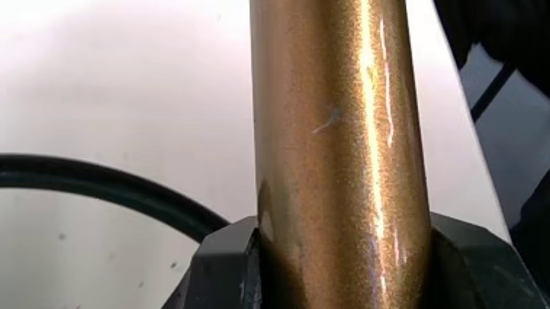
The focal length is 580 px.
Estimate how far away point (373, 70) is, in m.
0.081
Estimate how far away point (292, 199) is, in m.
0.077
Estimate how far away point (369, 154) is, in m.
0.077
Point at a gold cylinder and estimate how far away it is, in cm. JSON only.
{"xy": [344, 212], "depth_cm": 7.4}
